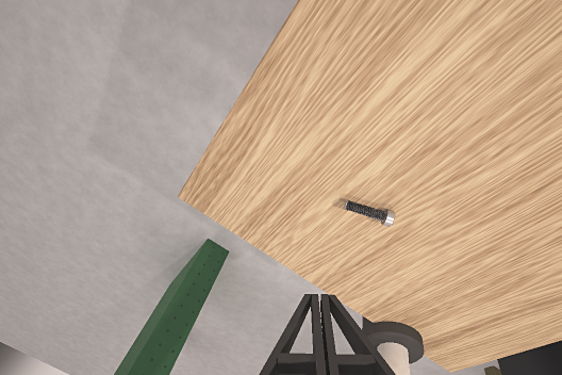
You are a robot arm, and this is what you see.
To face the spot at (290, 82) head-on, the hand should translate 1.0 cm left and 1.0 cm up.
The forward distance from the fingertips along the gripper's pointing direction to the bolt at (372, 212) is 23.1 cm.
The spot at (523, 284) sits 40.6 cm from the gripper's fingertips.
